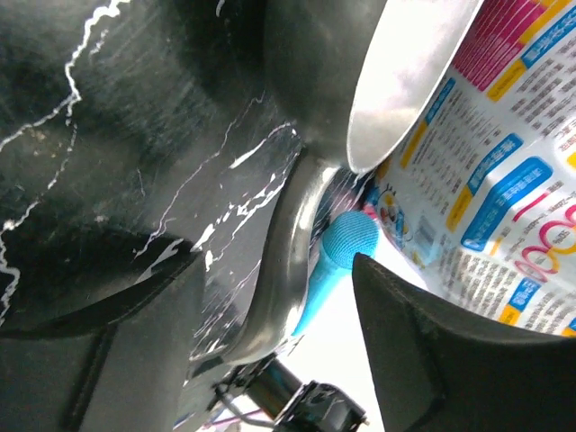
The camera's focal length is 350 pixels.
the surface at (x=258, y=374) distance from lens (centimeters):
46
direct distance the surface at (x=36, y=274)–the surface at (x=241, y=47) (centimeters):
8
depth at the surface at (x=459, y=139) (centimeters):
22
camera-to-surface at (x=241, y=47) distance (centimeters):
9
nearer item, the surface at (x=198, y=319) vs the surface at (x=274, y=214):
surface at (x=274, y=214)
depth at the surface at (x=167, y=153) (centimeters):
10
